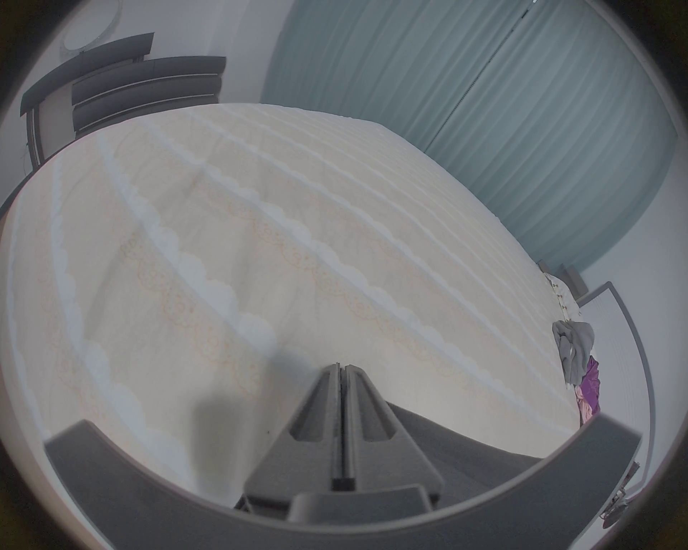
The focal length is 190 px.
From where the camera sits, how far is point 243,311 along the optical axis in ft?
0.310

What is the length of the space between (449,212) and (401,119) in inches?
46.22

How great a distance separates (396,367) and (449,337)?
0.235 ft

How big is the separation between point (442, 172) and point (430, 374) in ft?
3.028

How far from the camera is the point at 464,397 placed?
121 millimetres

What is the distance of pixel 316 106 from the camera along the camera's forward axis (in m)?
1.191

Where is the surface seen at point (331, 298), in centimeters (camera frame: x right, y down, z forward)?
(-0.8, 1.5, 12.4)

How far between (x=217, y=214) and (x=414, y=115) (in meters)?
1.474

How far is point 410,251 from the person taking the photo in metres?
0.196

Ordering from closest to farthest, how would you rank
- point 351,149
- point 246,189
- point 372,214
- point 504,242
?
point 246,189
point 372,214
point 351,149
point 504,242

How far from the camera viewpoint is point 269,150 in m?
0.202

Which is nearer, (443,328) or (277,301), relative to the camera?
(277,301)

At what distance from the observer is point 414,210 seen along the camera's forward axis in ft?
0.884

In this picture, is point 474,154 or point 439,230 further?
point 474,154

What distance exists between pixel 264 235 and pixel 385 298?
0.340 feet

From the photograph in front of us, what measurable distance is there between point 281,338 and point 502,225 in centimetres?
121.8

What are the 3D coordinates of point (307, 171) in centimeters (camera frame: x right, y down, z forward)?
(-4.3, -12.5, 20.4)

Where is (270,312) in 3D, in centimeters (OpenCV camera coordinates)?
(-4.2, 2.1, 10.1)

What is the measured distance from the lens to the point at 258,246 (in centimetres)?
12.1

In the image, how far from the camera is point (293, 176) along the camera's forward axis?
18.6cm

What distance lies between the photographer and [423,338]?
13.8 cm

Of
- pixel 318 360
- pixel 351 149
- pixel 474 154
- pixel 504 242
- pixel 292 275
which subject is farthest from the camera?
pixel 474 154

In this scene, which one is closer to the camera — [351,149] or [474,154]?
[351,149]
